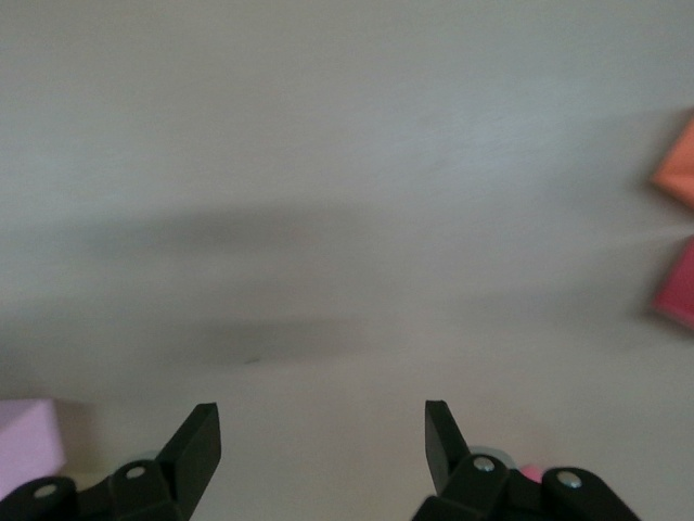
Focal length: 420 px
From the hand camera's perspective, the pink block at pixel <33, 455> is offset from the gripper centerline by 0.104 m down.
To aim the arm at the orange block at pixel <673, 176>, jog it 0.242 m right and 0.105 m up.
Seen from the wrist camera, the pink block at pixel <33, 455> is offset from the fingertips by 0.229 m left.
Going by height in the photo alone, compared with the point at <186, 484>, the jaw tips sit higher.
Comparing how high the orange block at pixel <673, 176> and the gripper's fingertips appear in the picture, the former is higher.
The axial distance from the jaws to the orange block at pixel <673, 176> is 0.142 m.
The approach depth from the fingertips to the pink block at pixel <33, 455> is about 0.144 m.
